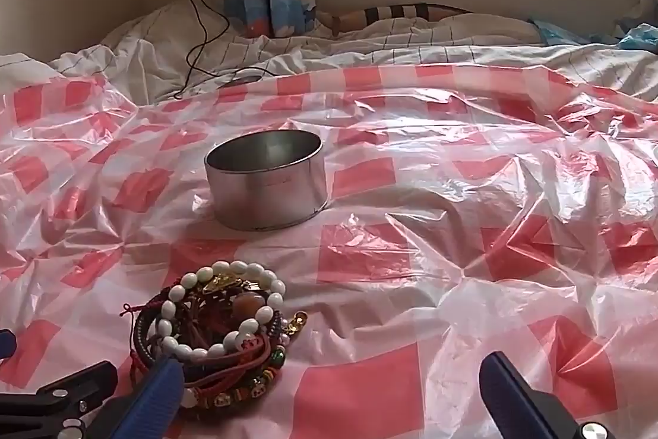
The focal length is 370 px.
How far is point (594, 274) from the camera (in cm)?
20.8
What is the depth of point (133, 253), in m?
0.27
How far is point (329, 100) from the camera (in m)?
0.47
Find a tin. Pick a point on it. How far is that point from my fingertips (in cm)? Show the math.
Where the fingertips would meet: at (334, 358), depth ≈ 12.9 cm
Tin: at (265, 179), depth ≈ 25.1 cm
Ahead = object depth − fingertip depth = 25.1 − 12.9 = 12.2 cm
Right of the fingertips ≈ -4.8 cm
Down from the fingertips ≈ -9.1 cm
Total distance = √(ahead² + right² + down²) = √(12.2² + (-4.8)² + (-9.1)²) = 16.0 cm
